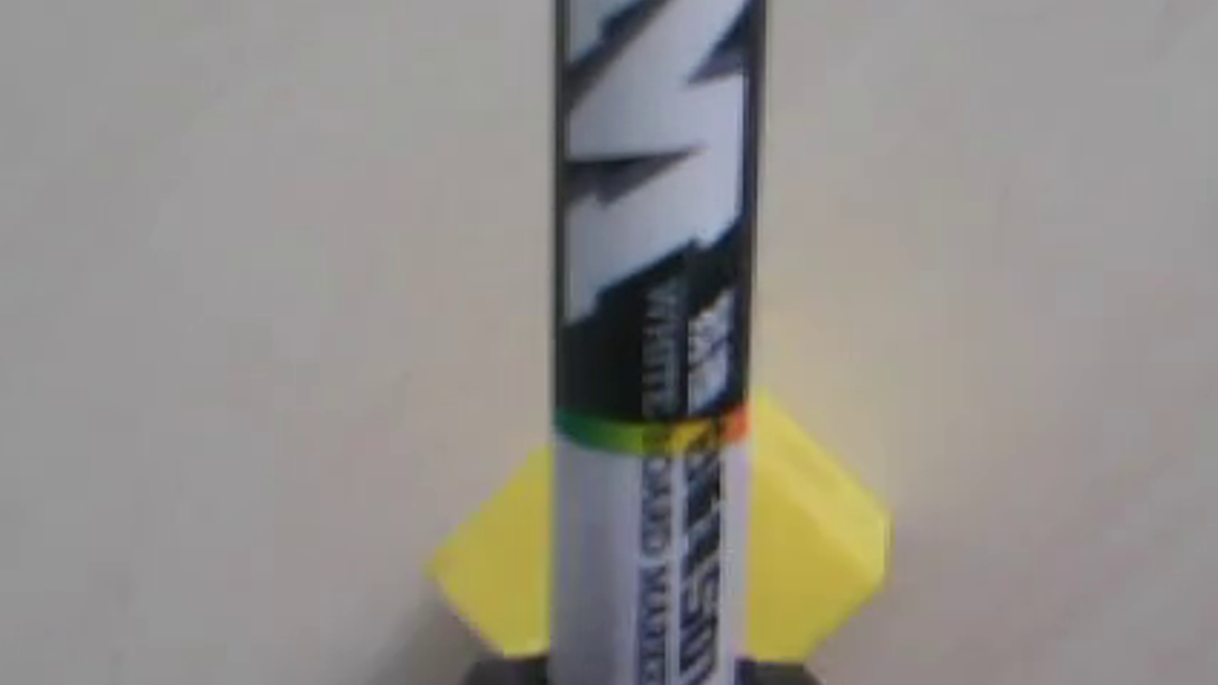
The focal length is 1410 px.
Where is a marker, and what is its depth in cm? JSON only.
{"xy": [657, 197], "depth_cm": 9.1}
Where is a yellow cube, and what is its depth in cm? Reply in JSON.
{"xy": [824, 545], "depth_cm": 24.6}
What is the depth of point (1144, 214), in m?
0.282
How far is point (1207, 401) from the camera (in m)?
0.284
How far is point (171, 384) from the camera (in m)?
0.335
